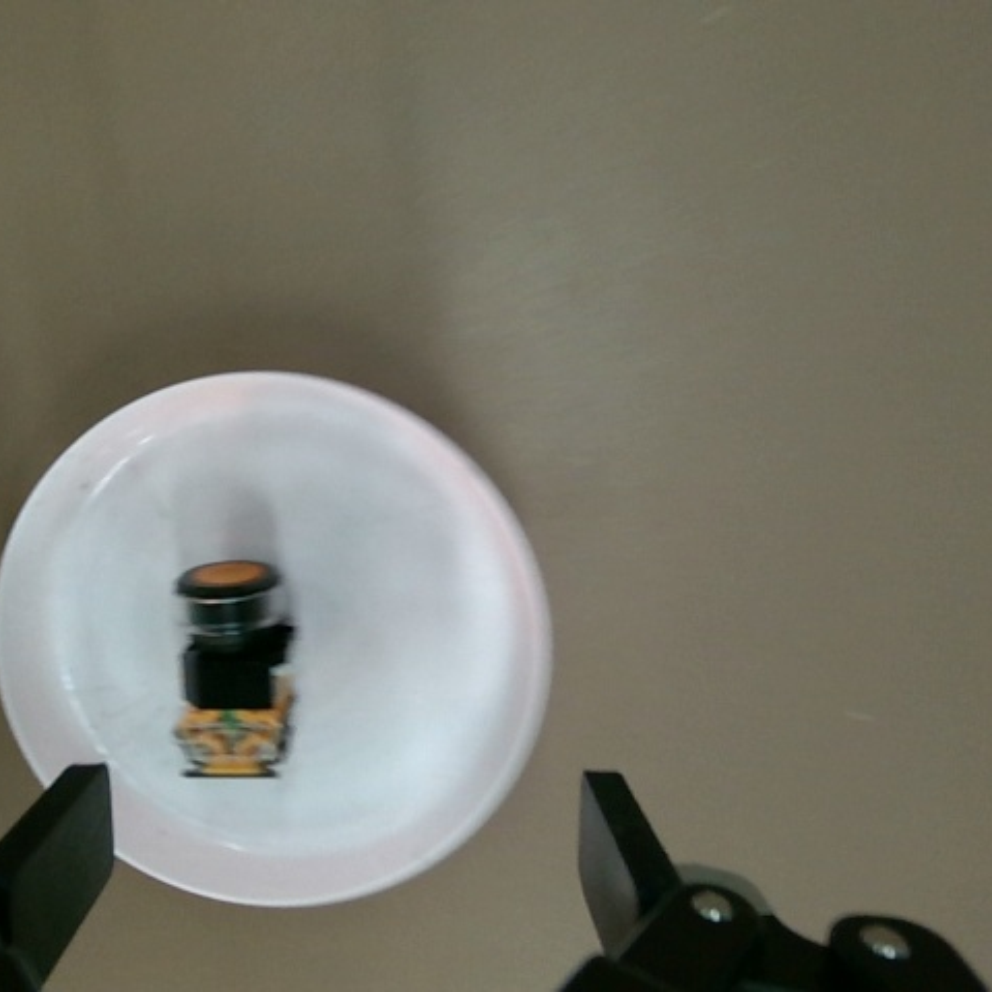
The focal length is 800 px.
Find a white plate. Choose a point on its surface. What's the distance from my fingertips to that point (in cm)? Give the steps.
Where the fingertips would meet: at (353, 790), depth ≈ 16.4 cm
White plate: at (302, 474), depth ≈ 26.9 cm
Ahead = object depth − fingertip depth = 26.9 − 16.4 = 10.5 cm
Right of the fingertips ≈ -2.4 cm
Down from the fingertips ≈ -6.8 cm
Straight-line distance = √(ahead² + right² + down²) = √(10.5² + (-2.4)² + (-6.8)²) = 12.7 cm
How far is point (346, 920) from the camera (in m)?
0.302
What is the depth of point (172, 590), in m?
0.279
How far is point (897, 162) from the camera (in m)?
0.256
